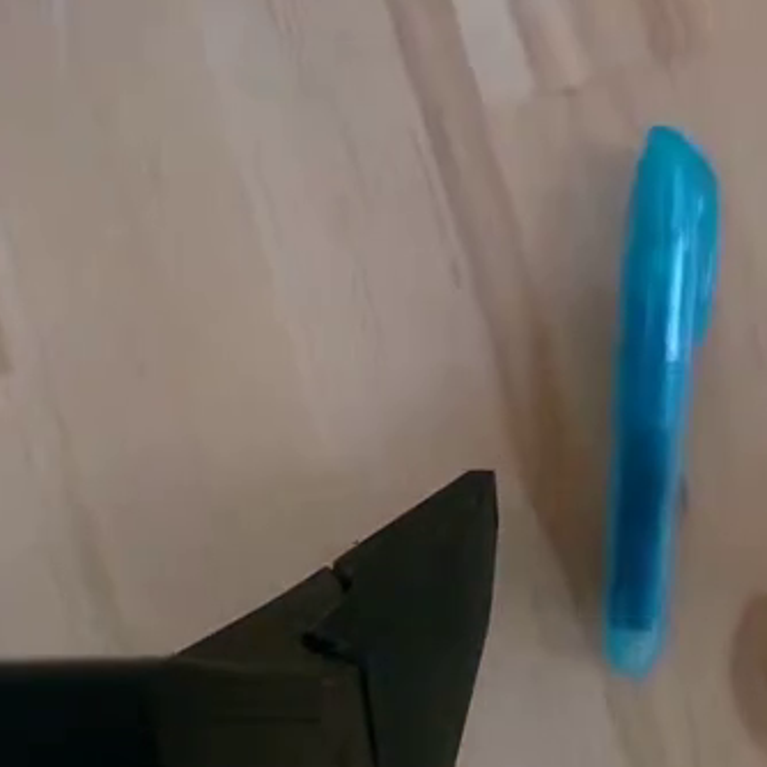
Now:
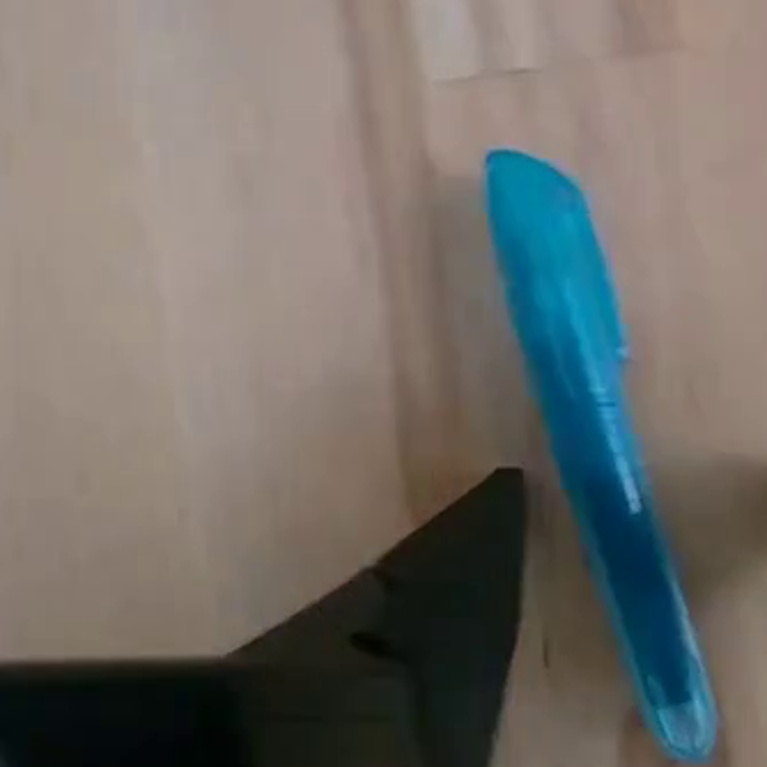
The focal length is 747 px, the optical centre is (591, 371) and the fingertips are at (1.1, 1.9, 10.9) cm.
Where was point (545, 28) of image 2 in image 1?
[586, 50]
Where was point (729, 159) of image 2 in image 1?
[765, 141]
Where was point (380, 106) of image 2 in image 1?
[450, 135]
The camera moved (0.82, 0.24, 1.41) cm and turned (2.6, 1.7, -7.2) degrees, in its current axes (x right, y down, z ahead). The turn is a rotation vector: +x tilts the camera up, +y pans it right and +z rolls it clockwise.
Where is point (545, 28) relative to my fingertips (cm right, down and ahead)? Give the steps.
Match in image 1: (586, 50)
Lens distortion: small
Without the rotation = (586, 50) rotated by (-2.6, -1.7, 7.2) degrees = (602, 90)
Disparity in y = 90 - 28 = 62 px
Pixels from centre = 90 - 371 = -281 px
Depth = (focal length · move down - pixels from centre · move ahead) / disparity = (747 · 0.24 - (-281) · 1.41) / 62 = (179.28 - (-396.21)) / 62 = 575.49 / 62 = 9.3 cm
Right of the camera = (x - centre x) · depth / focal length = (545 - 591) · 9.3 / 747 = -0.6 cm
Down from the camera = (y - centre y) · depth / focal length = (28 - 371) · 9.3 / 747 = -4.3 cm
From the fingertips = (right, down, depth) - fingertips = (-0.6, -4.3, 9.3) - (1.1, 1.9, 10.9) = (-1.7, -6.2, -1.6) cm
Would closing now pinch that exact spot? no
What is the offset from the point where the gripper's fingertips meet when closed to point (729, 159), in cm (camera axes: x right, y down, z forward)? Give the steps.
Match in image 1: (765, 141)
Lens distortion: small
Without the rotation = (765, 141) rotated by (-2.6, -1.7, 7.2) degrees = (765, 201)
Disparity in y = 201 - 159 = 42 px
Pixels from centre = 201 - 371 = -170 px
Depth = (focal length · move down - pixels from centre · move ahead) / disparity = (747 · 0.24 - (-170) · 1.41) / 42 = (179.28 - (-239.7)) / 42 = 418.98 / 42 = 10.0 cm
Right of the camera = (x - centre x) · depth / focal length = (729 - 591) · 10.0 / 747 = 1.8 cm
Down from the camera = (y - centre y) · depth / focal length = (159 - 371) · 10.0 / 747 = -2.8 cm
From the fingertips = (right, down, depth) - fingertips = (1.8, -2.8, 10.0) - (1.1, 1.9, 10.9) = (0.7, -4.7, -0.9) cm
Would closing now pinch that exact spot? no
